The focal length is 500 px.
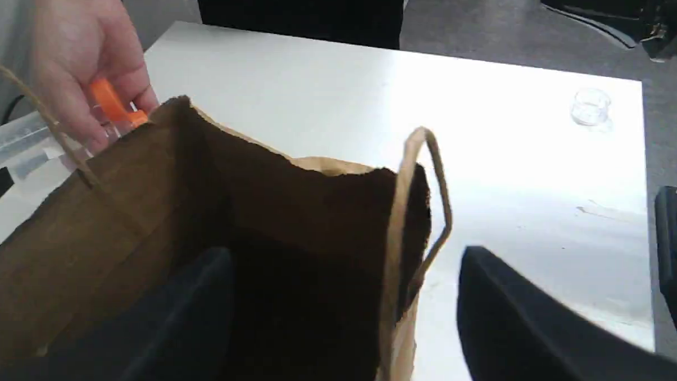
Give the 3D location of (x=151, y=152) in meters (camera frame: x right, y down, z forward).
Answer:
(-0.106, -0.022, 0.288)

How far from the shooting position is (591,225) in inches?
20.63

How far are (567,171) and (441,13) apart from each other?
193.7 cm

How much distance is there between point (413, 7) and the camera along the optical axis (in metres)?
2.386

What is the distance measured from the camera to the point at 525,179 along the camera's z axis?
56.9 centimetres

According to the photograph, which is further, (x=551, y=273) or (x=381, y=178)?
(x=551, y=273)

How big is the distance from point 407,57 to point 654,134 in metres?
1.348

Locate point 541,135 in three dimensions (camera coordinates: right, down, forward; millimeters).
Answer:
(245, -66, 611)

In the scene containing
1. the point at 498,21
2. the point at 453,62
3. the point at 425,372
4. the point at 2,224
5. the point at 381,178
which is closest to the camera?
the point at 381,178

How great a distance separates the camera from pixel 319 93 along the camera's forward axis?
2.301 ft

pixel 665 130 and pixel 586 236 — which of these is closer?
pixel 586 236

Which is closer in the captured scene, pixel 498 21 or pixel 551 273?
pixel 551 273

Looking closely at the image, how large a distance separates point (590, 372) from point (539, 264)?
46.4 cm

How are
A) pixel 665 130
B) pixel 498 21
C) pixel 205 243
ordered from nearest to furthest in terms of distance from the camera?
pixel 205 243 → pixel 665 130 → pixel 498 21

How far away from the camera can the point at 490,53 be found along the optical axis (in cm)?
207.2

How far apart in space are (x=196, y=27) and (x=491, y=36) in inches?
64.51

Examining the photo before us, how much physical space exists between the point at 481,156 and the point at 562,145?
9.6 centimetres

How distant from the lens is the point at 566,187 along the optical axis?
0.558 m

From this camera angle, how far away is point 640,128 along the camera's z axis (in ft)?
1.995

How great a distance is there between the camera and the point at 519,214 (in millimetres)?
541

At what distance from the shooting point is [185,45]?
0.807 metres

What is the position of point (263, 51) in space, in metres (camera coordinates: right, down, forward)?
(-0.117, -0.217, 0.779)

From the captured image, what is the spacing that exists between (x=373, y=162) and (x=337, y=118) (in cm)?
9.3
